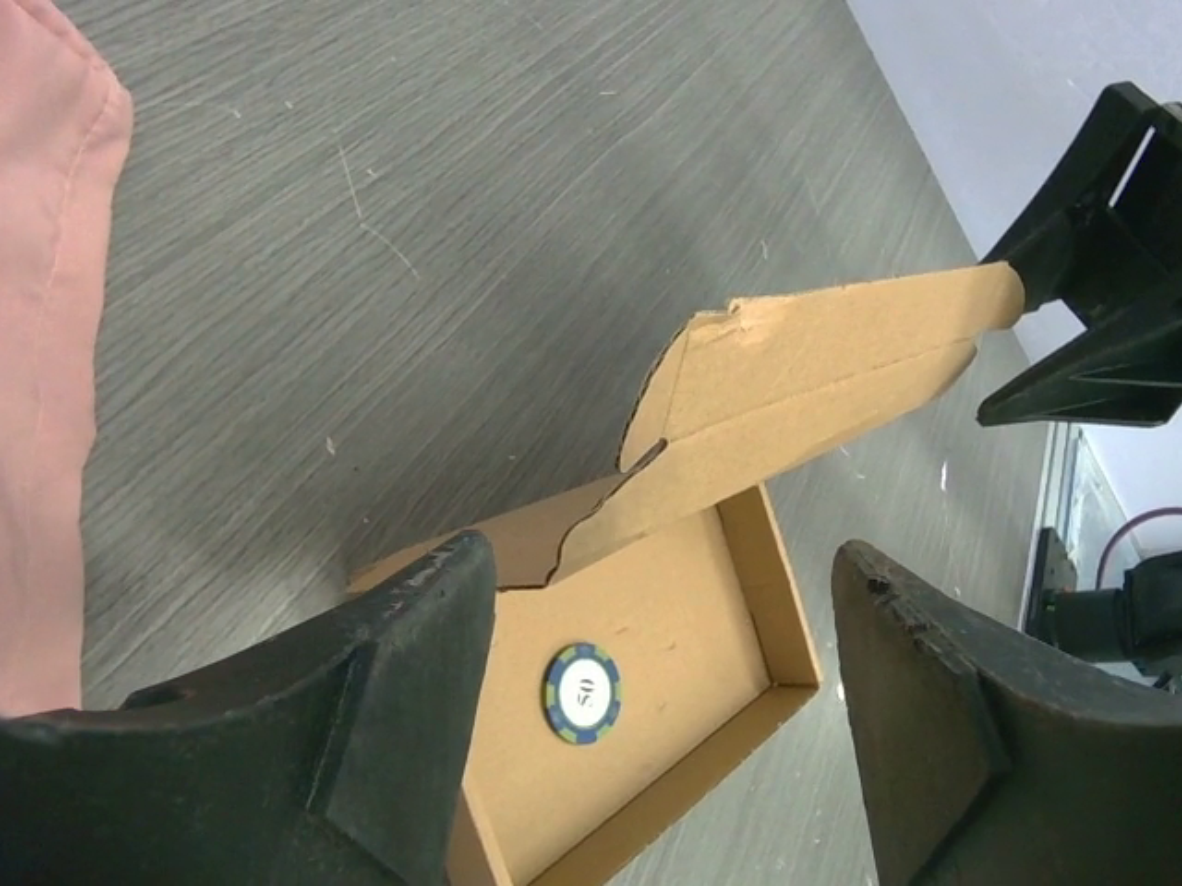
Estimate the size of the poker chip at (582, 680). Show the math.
Real span ≈ 4.0 cm
Edges: (582, 643), (582, 744)
Span in the image = 744 − 643 = 101 px
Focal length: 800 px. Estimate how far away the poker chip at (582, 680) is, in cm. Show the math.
Depth = focal length × real span ÷ span in the image = 800 × 4.0 ÷ 101 = 31.7 cm
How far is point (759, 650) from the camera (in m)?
0.418
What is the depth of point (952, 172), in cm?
77.2
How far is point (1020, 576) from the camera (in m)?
0.702
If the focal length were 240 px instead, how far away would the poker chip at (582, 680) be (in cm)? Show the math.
Depth = focal length × real span ÷ span in the image = 240 × 4.0 ÷ 101 = 9.5 cm
